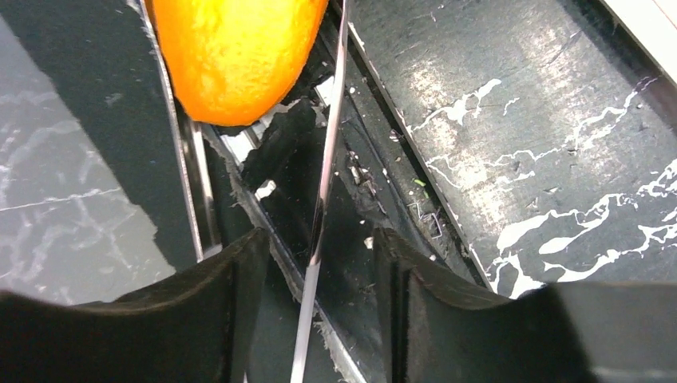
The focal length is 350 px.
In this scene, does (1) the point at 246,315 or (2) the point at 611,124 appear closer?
(1) the point at 246,315

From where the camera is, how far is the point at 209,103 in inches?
4.53

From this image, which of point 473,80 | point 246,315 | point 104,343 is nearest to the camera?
point 104,343

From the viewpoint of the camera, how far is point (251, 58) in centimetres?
11.1

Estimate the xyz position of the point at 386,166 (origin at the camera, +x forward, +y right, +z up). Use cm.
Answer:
(16.0, 2.2, 1.3)

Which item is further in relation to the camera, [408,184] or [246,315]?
[408,184]

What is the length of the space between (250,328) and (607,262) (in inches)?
6.42

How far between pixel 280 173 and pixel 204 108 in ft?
0.177

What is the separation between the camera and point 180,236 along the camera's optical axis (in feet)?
0.556

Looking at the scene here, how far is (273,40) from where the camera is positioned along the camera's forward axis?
111mm

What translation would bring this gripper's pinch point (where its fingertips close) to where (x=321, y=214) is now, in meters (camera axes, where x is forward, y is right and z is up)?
(0.015, 0.000, 0.008)

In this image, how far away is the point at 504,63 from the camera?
148mm

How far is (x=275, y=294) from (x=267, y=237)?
0.126 feet

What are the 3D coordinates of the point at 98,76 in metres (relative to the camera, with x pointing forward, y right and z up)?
(0.157, -0.110, 0.055)

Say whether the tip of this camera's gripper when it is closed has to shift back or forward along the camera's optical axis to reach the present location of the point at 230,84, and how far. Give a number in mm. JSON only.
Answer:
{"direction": "back", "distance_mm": 37}

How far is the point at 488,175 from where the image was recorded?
0.157 m

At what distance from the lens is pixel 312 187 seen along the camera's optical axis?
0.164 m

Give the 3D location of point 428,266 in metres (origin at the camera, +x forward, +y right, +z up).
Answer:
(0.098, 0.025, -0.020)

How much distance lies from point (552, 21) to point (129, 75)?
0.611 feet

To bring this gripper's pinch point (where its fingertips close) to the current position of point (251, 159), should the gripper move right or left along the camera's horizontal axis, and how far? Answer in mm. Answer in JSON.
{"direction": "left", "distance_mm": 29}

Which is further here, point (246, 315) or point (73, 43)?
point (73, 43)

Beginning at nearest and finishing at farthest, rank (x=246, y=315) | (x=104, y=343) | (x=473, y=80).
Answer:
(x=104, y=343), (x=246, y=315), (x=473, y=80)

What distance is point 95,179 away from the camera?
16.7cm

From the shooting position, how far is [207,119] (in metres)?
0.120

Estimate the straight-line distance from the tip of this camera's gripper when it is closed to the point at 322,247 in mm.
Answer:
21

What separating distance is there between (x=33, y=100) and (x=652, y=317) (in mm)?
223

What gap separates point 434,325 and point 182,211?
140 mm
